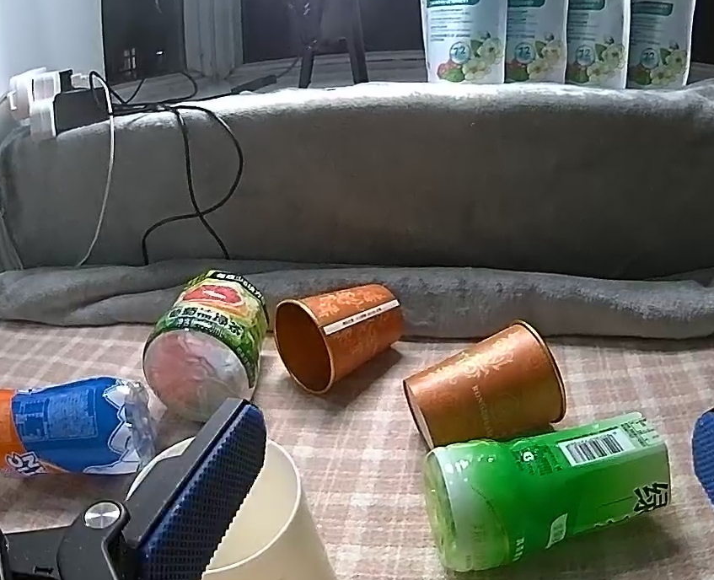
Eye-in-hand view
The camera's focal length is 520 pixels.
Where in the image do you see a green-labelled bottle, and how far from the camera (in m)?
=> (212,343), 0.32 meters
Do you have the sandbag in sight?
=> no
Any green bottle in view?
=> yes
